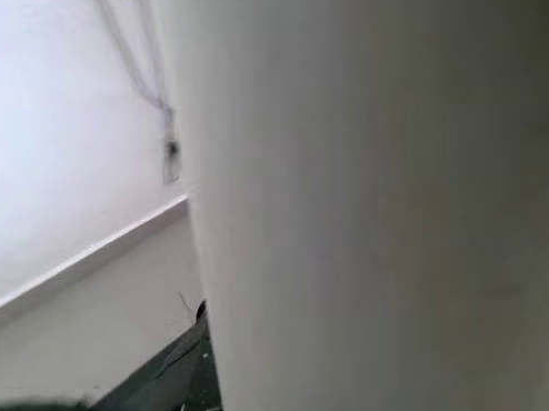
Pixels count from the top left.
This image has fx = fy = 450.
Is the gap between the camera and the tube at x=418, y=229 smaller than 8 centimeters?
yes
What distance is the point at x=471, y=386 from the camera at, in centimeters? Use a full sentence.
From the lens, the point at x=471, y=386 is about 5.2 centimeters away.
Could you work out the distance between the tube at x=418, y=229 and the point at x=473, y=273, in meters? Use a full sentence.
Measured in 3D, the distance from the tube at x=418, y=229 to the point at x=473, y=273 is 0.008 meters.
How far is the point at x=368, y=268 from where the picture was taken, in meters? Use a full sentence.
The point at x=368, y=268 appears at a camera distance of 0.048 meters.
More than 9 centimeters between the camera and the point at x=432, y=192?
no
